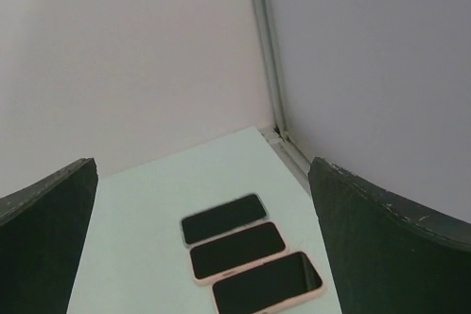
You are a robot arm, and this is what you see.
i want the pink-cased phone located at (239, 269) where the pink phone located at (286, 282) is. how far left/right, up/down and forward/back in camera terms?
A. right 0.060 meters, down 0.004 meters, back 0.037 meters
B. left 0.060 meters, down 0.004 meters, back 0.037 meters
A.

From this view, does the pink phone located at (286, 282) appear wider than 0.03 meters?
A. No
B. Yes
B.

